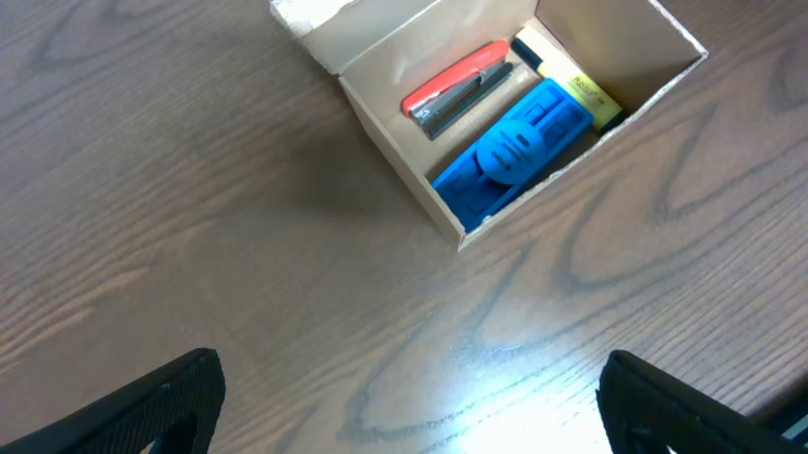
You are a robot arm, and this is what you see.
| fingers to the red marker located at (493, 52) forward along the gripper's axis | 0.305 m |
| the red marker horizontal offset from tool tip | 0.072 m right |
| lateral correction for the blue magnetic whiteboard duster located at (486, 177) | right |
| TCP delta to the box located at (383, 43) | 0.015 m left, 0.063 m up and 0.218 m forward |
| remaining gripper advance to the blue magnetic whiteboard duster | 0.236 m |
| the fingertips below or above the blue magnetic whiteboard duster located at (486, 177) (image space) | below |
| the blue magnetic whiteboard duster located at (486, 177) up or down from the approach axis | down |
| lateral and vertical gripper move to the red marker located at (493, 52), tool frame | 0.072 m right and 0.053 m up |
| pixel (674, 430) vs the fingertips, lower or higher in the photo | lower |
